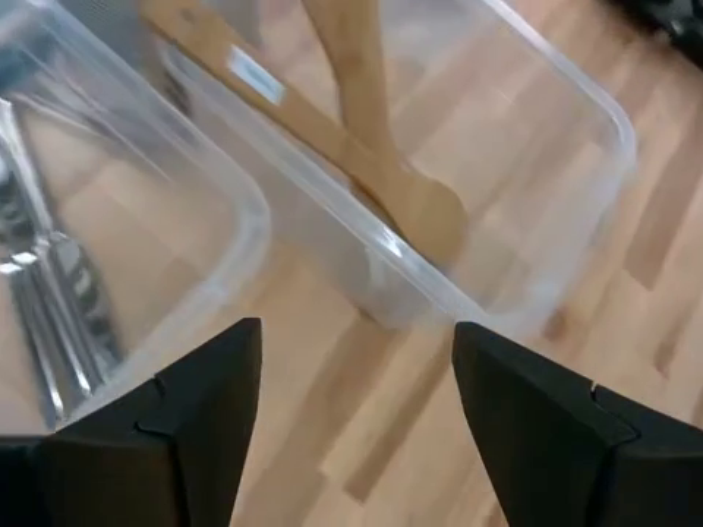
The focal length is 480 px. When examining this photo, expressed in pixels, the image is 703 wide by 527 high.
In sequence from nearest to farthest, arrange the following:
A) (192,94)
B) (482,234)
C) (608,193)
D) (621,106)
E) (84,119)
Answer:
(192,94) < (608,193) < (84,119) < (482,234) < (621,106)

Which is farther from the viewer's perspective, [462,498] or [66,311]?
[462,498]

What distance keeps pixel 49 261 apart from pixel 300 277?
0.601 feet

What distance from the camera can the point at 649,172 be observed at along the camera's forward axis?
52.9cm

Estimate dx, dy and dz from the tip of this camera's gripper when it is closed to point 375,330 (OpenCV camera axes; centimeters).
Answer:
(1.7, 3.4, 27.7)

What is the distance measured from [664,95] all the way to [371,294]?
44.5 cm

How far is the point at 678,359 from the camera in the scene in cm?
47.5

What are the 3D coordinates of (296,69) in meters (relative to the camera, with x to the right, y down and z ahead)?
(-0.050, -0.175, 0.426)

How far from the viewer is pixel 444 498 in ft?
1.21

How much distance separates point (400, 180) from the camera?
0.35 metres

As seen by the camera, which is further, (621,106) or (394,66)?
(621,106)

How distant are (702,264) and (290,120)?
480mm

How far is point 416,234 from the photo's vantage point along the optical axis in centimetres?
37.6

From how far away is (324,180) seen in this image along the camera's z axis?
23.9 cm

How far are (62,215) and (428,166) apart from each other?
12.14 inches

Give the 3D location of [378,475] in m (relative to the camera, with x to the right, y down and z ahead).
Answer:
(0.020, 0.160, 0.358)

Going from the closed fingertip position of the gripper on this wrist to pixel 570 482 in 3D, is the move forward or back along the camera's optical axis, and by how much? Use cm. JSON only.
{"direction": "back", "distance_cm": 4.1}

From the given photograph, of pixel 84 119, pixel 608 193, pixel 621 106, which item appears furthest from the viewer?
pixel 621 106

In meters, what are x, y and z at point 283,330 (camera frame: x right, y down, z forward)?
(-0.053, 0.051, 0.363)

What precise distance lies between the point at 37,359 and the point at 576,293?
0.45m

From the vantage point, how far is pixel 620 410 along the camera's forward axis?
0.07 metres

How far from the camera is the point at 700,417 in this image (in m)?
0.47

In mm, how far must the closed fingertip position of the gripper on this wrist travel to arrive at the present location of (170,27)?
177

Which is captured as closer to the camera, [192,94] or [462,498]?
[192,94]

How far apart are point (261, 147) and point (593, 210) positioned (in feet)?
0.65

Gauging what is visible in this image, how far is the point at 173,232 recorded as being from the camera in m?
0.35

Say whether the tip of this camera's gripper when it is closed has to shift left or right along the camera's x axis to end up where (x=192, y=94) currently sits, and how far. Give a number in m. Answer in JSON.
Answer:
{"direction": "left", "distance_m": 0.084}
